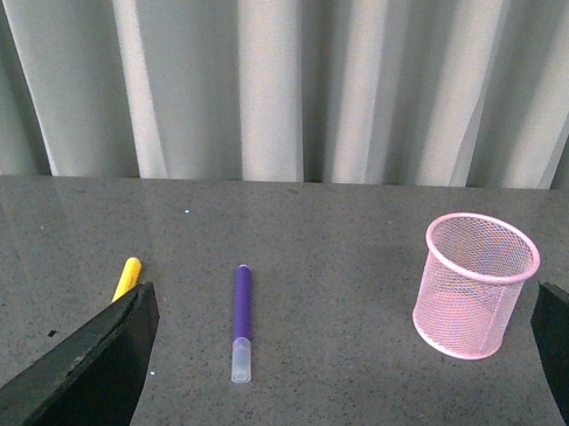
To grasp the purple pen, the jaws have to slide left.
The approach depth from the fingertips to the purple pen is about 11 inches.
